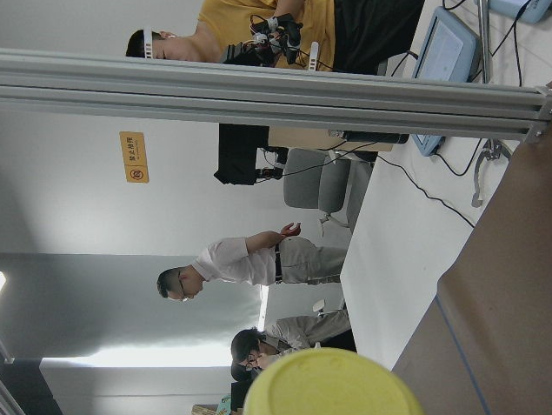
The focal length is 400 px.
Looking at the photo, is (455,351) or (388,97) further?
(455,351)

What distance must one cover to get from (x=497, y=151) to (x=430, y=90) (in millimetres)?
373

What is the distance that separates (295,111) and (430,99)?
0.163 metres

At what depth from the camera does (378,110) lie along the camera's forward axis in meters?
0.478

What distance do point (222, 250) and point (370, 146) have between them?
1224 millimetres

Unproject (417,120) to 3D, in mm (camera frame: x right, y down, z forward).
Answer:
(172, -106, 488)

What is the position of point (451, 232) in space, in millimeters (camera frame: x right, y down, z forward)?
(402, 58, 919)

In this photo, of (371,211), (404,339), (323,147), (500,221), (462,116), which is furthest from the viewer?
(371,211)

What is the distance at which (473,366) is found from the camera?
0.657 m

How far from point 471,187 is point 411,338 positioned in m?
0.350

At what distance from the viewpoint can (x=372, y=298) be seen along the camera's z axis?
1404 mm

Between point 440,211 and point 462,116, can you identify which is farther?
point 440,211

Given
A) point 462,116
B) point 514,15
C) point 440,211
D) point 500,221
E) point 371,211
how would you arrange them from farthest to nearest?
point 371,211, point 440,211, point 514,15, point 500,221, point 462,116

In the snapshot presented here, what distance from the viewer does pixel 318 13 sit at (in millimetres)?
1446

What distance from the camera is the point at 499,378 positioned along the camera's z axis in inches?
23.41

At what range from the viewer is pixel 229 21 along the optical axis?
1441 mm

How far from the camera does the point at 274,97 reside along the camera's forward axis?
0.456 m

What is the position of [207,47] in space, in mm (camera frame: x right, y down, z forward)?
(-250, -583, 1463)

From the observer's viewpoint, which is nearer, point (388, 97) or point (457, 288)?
point (388, 97)

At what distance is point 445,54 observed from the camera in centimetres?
90.9

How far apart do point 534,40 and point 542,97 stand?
0.272 meters

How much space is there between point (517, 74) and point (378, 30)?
77.8 centimetres

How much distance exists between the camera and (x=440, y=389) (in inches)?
29.73
